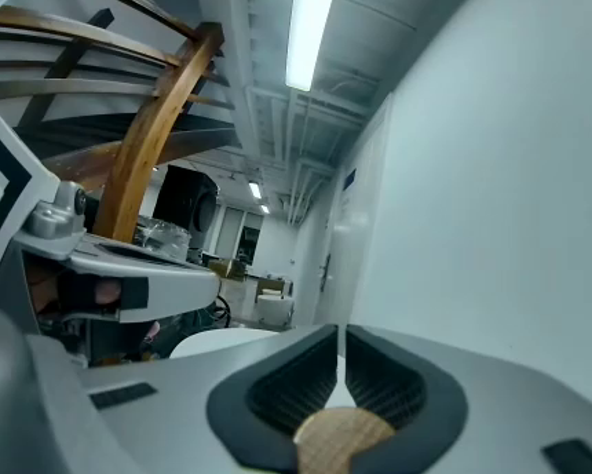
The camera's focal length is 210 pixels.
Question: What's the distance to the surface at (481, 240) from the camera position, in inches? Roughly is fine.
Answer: around 11 inches

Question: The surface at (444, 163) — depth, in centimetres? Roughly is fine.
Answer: around 39 centimetres

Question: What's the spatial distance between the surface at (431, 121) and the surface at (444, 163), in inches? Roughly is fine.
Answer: around 6 inches

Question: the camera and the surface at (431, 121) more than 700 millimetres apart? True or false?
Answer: false

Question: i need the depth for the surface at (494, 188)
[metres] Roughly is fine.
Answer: around 0.25 metres

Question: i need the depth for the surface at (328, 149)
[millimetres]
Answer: around 1787 millimetres

